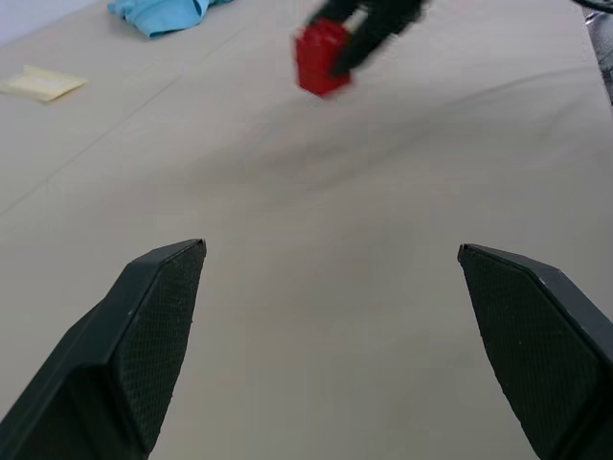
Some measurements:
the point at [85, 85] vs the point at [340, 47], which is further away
point at [85, 85]
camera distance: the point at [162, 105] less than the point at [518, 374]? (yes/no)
no
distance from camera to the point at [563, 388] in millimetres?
62
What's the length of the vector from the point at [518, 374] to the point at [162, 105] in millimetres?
432
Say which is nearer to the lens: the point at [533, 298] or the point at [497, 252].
point at [533, 298]
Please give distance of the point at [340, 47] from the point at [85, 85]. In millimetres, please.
399
